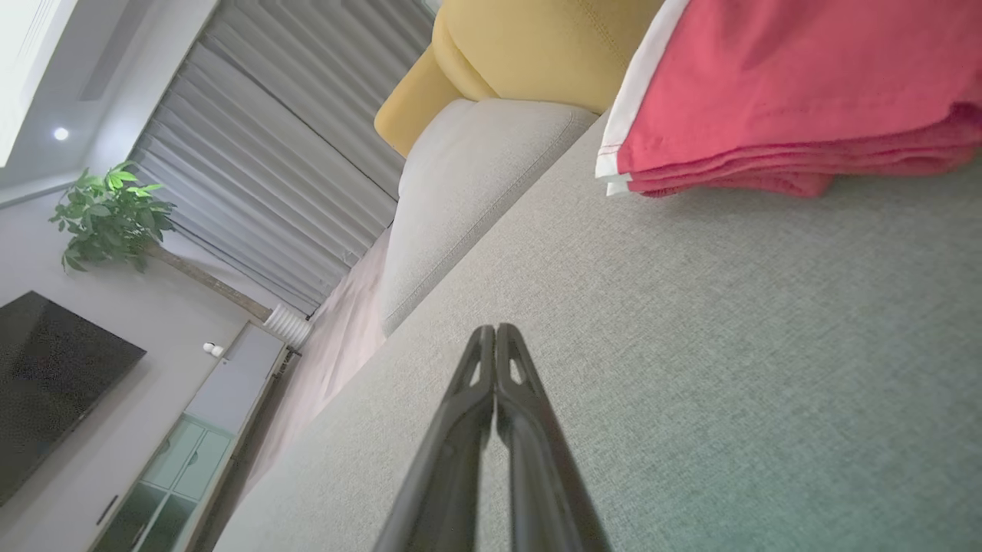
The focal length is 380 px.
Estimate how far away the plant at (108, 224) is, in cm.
285.7
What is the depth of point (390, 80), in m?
3.325
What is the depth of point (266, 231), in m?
3.704
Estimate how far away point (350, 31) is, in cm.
309.6
